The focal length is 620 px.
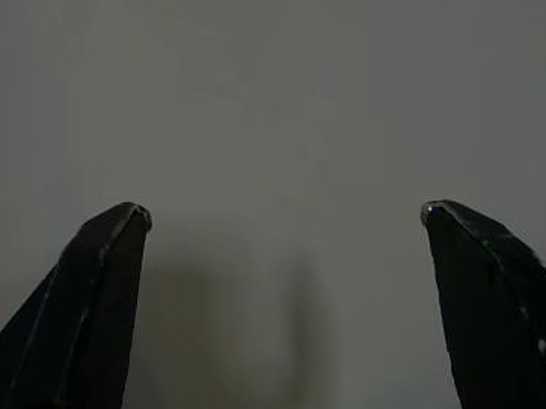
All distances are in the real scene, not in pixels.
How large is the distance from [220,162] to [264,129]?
25mm

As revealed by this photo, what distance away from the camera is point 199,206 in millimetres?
271

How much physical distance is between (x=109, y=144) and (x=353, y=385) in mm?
150

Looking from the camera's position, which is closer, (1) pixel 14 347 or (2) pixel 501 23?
(1) pixel 14 347

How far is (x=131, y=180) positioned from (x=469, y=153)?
0.149 meters

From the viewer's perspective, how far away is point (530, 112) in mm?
272

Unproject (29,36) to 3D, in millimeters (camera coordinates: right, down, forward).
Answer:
(-124, -85, 303)

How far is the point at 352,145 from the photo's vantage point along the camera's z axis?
272 millimetres

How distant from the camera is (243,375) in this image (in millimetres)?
253

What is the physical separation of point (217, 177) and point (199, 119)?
0.030 meters

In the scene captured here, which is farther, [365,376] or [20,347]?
[365,376]

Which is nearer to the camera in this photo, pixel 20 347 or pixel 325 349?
pixel 20 347

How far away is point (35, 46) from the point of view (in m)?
0.301

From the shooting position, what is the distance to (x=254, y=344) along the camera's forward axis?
25.5 centimetres

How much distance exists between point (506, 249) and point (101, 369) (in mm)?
58

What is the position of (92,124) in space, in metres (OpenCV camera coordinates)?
(-0.086, -0.038, 0.287)

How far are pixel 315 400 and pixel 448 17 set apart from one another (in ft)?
0.593

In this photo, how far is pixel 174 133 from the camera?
0.922ft

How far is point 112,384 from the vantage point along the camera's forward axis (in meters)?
0.087

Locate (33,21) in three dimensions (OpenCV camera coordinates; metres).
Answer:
(-0.123, -0.094, 0.305)

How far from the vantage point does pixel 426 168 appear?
0.877 feet
